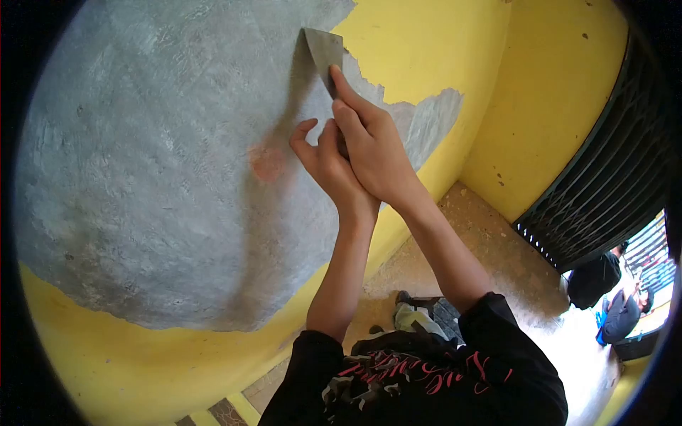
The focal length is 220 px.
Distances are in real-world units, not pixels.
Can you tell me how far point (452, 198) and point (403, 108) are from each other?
1519 mm

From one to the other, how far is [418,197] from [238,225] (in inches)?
9.66

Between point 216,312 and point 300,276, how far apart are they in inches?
10.10

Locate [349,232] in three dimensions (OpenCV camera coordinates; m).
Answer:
(0.001, 0.025, 0.236)

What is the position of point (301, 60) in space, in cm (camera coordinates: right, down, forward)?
(-5.4, -16.8, 20.0)

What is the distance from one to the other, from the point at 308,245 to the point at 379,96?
0.353m

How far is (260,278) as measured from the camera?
16.67 inches

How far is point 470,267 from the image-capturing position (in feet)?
0.816

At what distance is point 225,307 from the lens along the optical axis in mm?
383

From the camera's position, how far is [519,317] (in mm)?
1189

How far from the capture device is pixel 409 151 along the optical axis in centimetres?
60.4

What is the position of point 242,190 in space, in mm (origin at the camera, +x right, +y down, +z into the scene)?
(-138, -24, 259)

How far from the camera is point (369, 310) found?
4.694 feet

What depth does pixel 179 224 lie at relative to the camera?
204 mm

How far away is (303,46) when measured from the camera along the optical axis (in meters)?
0.187

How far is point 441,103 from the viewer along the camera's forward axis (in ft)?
1.862

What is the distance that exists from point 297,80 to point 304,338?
37.2 cm

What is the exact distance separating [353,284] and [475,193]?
1.826 metres
